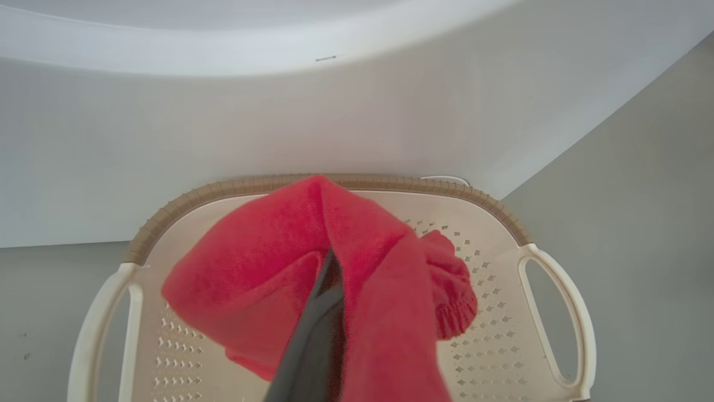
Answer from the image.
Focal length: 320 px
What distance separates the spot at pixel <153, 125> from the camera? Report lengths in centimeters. 19.3
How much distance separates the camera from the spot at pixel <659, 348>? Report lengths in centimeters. 44.7
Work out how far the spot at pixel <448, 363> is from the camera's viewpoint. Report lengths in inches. 11.8
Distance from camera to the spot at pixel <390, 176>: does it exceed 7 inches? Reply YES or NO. YES.
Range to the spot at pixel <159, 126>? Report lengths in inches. 7.6
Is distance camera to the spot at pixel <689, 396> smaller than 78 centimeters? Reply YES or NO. YES.
